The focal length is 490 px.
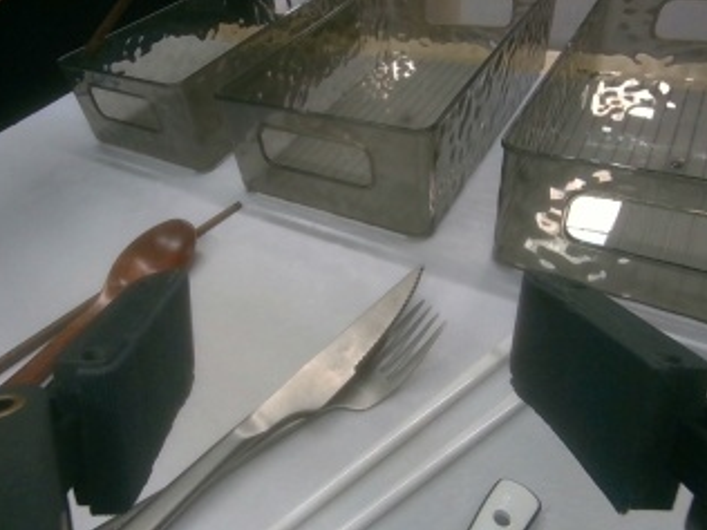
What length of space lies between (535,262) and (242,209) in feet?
0.645

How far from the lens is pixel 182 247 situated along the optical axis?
11.78 inches

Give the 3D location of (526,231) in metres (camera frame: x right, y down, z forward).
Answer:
(0.088, -0.017, 0.259)

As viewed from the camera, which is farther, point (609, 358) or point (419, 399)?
point (419, 399)

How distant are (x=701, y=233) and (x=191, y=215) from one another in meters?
0.317

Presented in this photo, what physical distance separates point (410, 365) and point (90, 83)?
34.3cm

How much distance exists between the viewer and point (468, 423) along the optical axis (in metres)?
0.221

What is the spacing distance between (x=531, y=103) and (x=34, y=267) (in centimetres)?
33.4

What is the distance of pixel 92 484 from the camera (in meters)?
0.066

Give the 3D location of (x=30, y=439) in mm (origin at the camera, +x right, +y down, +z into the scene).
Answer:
(-38, 20, 53)

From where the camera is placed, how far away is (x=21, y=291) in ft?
1.010

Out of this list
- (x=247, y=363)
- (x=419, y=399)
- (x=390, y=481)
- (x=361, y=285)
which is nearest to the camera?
(x=390, y=481)

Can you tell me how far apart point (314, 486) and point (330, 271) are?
4.99 inches

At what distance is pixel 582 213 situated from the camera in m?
0.300

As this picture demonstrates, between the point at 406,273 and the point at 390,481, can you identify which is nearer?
the point at 390,481

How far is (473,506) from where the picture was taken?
0.197 m

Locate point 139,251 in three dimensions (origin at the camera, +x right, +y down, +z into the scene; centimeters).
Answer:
(-13.3, -0.8, 29.2)

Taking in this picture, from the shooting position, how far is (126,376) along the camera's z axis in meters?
0.065

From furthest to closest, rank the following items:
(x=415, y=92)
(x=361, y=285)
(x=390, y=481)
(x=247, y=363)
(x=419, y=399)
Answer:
1. (x=415, y=92)
2. (x=361, y=285)
3. (x=247, y=363)
4. (x=419, y=399)
5. (x=390, y=481)

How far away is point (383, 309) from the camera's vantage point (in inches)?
9.85

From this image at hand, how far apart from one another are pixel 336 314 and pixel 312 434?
0.071 m

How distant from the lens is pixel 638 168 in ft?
0.681
